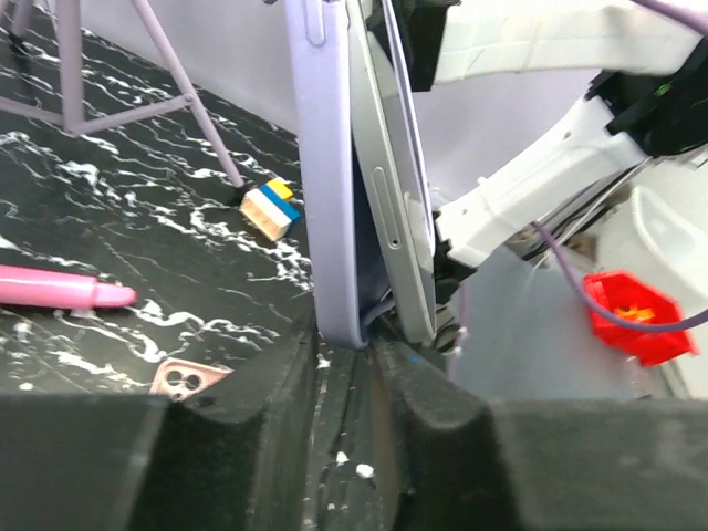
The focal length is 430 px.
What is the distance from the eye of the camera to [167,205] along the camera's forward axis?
52.7cm

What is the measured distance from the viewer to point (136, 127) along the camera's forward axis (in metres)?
0.575

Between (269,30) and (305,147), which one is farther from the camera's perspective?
(269,30)

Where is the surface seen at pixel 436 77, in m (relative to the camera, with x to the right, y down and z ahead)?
(0.059, -0.125, 0.283)

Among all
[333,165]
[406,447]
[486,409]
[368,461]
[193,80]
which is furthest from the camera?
[193,80]

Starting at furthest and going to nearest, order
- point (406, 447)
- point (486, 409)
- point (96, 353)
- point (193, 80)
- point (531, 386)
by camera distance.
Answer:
point (193, 80) > point (531, 386) > point (96, 353) > point (406, 447) > point (486, 409)

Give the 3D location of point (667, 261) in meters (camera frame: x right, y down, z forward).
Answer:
(0.697, -0.016, 0.927)

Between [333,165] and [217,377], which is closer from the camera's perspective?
[333,165]

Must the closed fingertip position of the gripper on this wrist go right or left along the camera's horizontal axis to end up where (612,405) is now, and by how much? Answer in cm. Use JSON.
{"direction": "right", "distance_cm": 2.3}

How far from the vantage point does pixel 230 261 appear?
1.706 ft

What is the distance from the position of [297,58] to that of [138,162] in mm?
524

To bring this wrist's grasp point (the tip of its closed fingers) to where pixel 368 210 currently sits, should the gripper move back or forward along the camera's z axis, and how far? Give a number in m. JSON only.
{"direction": "back", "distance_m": 0.032}

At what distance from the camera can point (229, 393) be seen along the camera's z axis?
0.256ft

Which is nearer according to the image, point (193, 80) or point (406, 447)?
point (406, 447)

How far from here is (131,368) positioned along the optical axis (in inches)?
15.90

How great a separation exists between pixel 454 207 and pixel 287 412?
425 millimetres

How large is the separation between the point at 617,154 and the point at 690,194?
119.7 centimetres

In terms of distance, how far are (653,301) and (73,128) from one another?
3.119 ft

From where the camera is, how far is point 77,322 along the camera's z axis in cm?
40.6

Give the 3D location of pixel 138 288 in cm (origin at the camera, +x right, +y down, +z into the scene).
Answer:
(-21.7, 2.0, 45.1)

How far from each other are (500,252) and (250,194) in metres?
0.470

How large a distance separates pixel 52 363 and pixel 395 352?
0.391m

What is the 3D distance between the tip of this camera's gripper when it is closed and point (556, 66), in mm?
261

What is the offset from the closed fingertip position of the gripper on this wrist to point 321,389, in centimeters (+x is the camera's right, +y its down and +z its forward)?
(-2.5, 11.5, 32.9)

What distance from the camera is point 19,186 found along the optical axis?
457 millimetres

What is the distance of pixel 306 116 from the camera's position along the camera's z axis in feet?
0.325

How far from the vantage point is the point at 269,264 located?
54.3 centimetres
